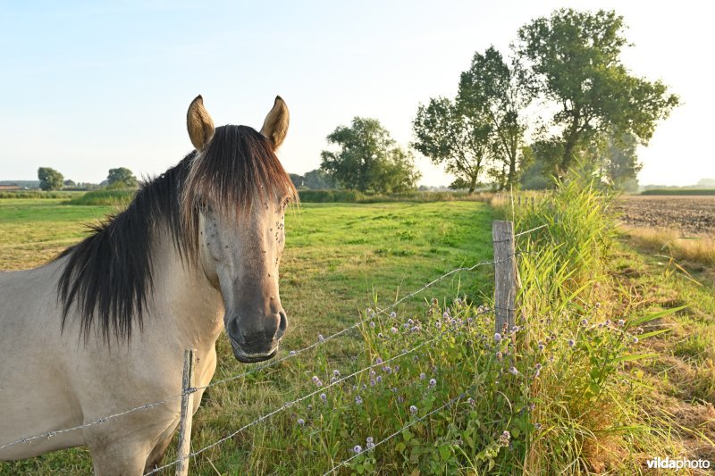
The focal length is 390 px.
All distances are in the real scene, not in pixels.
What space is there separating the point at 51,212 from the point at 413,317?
100.0 feet

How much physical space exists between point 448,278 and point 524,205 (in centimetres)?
234

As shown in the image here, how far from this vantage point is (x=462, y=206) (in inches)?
1224

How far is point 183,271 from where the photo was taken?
2309 millimetres

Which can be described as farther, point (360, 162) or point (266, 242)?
point (360, 162)

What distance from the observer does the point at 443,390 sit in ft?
8.55

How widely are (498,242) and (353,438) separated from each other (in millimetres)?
1717

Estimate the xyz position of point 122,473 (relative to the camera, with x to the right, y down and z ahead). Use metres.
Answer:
(-1.34, 1.34, 2.25)

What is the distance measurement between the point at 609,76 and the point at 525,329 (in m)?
38.0

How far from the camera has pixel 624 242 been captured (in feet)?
40.7

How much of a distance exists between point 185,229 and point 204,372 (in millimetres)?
1031

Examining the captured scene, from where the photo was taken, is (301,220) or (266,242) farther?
(301,220)

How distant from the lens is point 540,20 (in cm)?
3688

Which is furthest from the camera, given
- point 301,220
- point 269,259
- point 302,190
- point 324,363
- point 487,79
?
point 302,190

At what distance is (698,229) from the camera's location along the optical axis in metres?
14.7

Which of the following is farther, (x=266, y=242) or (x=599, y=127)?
(x=599, y=127)

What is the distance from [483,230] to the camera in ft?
55.4

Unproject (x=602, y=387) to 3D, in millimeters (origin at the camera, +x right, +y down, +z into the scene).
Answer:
(1585, 965, 2551)

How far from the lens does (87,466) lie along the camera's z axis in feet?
10.4

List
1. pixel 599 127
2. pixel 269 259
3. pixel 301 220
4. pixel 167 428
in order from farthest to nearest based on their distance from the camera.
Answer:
pixel 599 127, pixel 301 220, pixel 167 428, pixel 269 259

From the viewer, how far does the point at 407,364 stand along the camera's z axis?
9.70 feet

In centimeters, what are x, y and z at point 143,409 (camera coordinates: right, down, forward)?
(-119, 95, 219)

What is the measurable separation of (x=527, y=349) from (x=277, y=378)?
9.12 feet
